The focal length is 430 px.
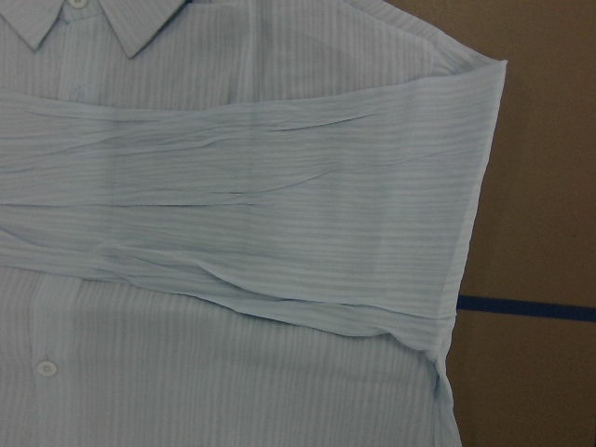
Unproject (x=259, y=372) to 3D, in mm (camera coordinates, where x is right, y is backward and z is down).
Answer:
(-27, -288, 101)

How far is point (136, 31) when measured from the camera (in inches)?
11.57

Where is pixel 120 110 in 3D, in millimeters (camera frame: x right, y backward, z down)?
(-122, -295, -77)

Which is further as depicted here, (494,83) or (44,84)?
(44,84)

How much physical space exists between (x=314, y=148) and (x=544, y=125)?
0.158 meters

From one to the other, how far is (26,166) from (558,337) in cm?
38.0

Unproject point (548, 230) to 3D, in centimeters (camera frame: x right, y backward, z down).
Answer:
(16.9, -29.2, 0.6)

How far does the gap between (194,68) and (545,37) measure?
24.2cm

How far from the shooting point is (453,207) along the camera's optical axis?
28.0 cm

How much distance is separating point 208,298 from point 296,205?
0.086 meters

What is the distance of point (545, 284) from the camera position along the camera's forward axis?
0.292 meters

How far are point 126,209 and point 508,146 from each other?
264mm

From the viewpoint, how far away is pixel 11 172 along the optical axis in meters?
0.293

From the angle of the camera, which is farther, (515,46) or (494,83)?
(515,46)

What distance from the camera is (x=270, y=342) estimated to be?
287 millimetres

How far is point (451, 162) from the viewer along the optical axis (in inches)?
11.09

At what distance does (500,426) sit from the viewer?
29.0cm

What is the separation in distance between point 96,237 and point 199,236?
0.070 metres

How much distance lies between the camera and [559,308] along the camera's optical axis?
0.955ft

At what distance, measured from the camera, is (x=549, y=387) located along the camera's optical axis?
29.0 centimetres
